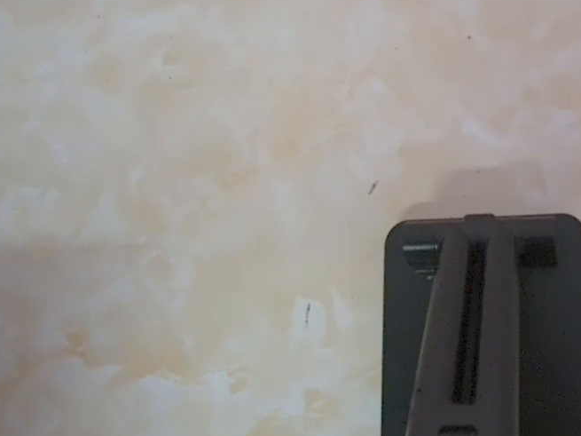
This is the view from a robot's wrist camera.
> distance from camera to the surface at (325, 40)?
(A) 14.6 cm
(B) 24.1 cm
B
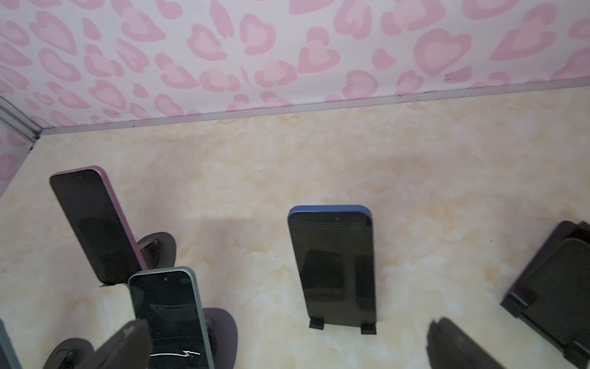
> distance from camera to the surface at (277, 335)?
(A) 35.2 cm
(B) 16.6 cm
A
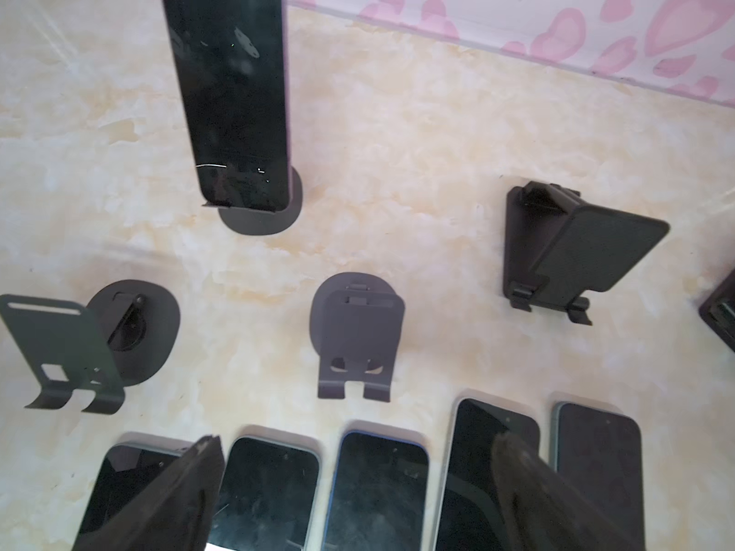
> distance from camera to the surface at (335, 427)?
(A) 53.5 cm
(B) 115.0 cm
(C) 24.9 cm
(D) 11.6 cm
C
